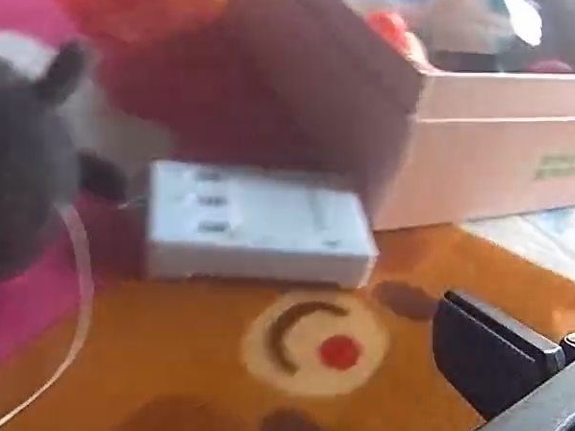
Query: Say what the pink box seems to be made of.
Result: The pink box seems to be made of cardboard.
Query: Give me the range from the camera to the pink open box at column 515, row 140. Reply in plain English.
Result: The pink open box at column 515, row 140 sits about 27.2 cm away.
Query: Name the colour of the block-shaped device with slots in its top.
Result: White
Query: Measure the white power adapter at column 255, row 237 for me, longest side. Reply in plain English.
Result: 8.1 cm, roughly.
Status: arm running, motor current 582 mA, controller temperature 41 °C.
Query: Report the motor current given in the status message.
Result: 582 mA
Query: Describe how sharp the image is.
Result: Blurry and soft
